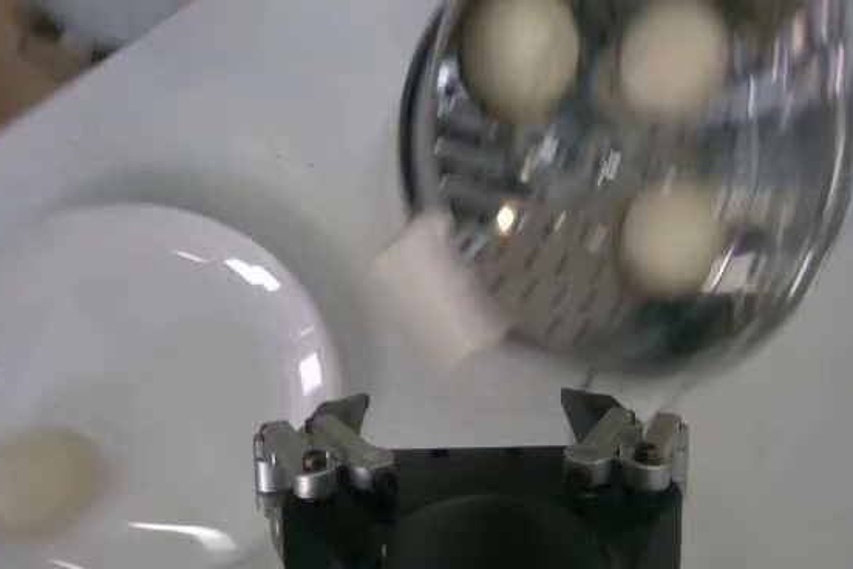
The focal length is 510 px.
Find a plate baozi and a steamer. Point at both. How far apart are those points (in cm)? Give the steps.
Plate baozi: pixel (33, 470), depth ≈ 40.7 cm
Steamer: pixel (821, 201), depth ≈ 35.1 cm
Offset across the image ≈ 62.6 cm
Depth offset = 40.7 - 35.1 = 5.6 cm
Total distance = √(offset across the image² + depth offset²) = √(62.6² + 5.6²) = 62.8 cm
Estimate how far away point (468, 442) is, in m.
0.524
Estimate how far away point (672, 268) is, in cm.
35.3
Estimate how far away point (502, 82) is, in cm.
32.2
